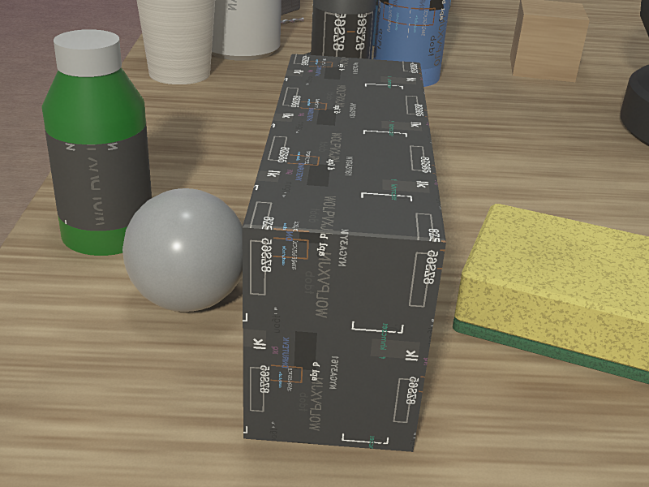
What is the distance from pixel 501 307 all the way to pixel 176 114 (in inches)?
12.21

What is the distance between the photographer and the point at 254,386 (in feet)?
0.945

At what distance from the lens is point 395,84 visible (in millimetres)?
367

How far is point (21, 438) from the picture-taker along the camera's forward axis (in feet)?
0.977

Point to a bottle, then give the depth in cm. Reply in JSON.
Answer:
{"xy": [95, 143], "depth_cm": 37.3}

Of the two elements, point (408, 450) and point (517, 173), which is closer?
point (408, 450)

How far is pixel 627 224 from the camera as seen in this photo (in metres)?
0.462

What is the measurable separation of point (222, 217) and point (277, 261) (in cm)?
9.5

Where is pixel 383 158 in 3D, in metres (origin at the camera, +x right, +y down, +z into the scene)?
(0.022, -0.032, 0.299)

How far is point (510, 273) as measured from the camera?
1.150ft

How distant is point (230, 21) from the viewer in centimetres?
64.6

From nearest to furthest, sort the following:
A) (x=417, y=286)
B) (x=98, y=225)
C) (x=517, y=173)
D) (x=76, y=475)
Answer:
1. (x=417, y=286)
2. (x=76, y=475)
3. (x=98, y=225)
4. (x=517, y=173)

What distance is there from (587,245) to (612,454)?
0.351 ft

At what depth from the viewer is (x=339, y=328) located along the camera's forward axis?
271 mm

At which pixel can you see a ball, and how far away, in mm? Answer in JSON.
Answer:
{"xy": [184, 250], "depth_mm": 334}

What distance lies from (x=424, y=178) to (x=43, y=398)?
17.6 cm

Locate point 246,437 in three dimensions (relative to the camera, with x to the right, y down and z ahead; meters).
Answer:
(-0.030, 0.075, 0.302)

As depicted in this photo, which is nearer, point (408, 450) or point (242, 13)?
point (408, 450)

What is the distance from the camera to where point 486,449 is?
0.305 meters
